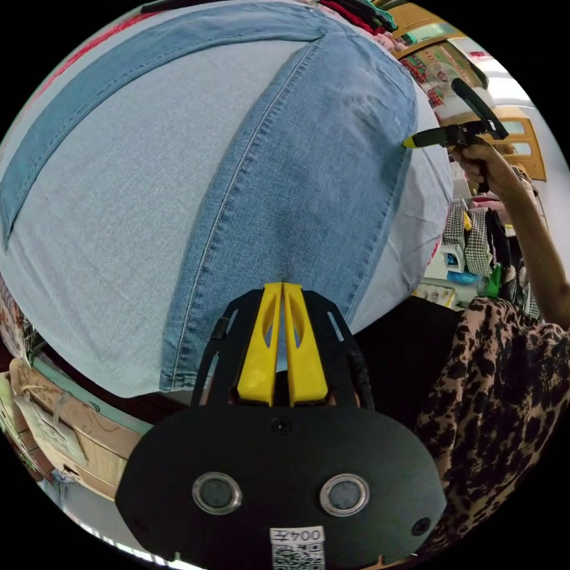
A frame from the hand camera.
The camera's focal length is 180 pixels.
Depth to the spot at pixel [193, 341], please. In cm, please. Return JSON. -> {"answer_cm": 14.6}
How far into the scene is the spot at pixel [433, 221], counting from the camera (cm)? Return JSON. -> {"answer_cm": 27.2}
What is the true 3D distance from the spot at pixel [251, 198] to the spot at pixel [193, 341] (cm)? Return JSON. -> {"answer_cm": 13.9}
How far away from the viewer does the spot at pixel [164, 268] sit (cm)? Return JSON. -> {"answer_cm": 13.1}
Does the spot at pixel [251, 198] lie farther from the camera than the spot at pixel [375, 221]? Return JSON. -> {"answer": false}
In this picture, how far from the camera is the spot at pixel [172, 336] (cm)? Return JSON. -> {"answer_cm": 13.9}
